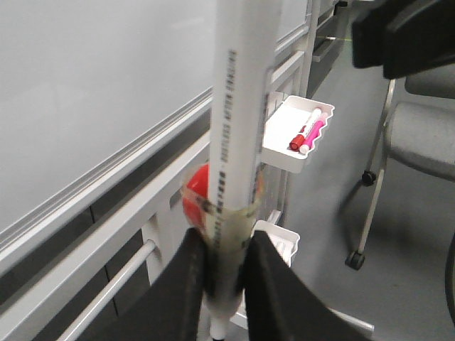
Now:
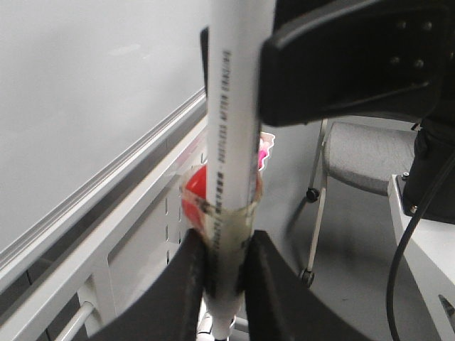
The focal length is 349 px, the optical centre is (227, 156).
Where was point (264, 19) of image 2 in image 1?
moved
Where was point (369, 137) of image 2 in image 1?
[437, 118]
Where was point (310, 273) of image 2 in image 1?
[360, 256]
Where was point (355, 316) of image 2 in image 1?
[406, 302]
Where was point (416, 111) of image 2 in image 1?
moved
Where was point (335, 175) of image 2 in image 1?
[397, 156]
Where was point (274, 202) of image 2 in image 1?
[327, 183]
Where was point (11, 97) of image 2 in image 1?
[93, 37]
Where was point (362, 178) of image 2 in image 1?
[426, 160]
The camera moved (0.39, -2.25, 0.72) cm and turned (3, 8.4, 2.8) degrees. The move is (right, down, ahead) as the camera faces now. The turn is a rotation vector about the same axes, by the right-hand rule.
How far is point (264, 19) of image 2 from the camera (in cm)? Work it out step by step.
In image 1: it moved, so can't triangulate
Estimated depth ≈ 7.8 cm
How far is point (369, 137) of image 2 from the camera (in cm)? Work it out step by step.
In image 1: (437, 118)
Lens distortion: small
Corrected for the turn = (437, 118) rotated by (-3, -8.4, -2.8) degrees = (370, 130)
Disparity in y = 130 - 137 = -7 px, too small to triangulate
Estimated depth ≈ 123.9 cm
